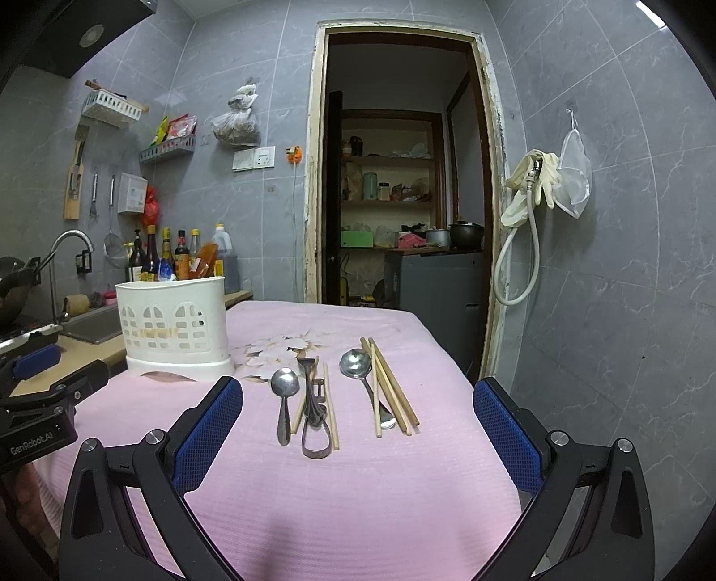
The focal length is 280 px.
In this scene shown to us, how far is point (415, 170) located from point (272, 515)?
2.432m

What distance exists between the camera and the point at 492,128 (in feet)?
2.804

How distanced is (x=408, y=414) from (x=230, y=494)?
0.582 feet

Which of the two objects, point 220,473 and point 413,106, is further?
point 413,106

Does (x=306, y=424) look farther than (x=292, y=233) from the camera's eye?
No

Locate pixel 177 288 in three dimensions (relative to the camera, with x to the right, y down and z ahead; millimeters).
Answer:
(-218, -13, 288)

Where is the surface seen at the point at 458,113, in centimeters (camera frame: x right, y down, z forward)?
(76.8, -137.1, 159.8)

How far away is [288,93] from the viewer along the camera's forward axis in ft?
2.778

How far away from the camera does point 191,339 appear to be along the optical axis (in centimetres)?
30.2

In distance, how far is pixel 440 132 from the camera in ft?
6.313

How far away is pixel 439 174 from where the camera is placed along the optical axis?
2.002 metres

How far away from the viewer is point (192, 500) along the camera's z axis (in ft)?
0.416

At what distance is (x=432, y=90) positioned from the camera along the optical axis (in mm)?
1790

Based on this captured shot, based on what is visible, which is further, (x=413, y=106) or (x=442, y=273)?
(x=413, y=106)

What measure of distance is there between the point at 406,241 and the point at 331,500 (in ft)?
6.429

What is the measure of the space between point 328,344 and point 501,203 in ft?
2.831

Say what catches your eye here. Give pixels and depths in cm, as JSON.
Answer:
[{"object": "white slotted utensil holder", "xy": [172, 324], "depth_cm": 29.2}]

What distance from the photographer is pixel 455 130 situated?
173.9cm
